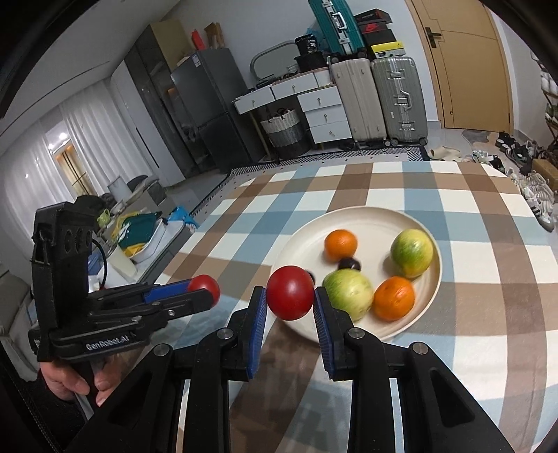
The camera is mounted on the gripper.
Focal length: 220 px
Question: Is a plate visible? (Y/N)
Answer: Y

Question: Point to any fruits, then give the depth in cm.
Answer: (349,294), 17.5 centimetres

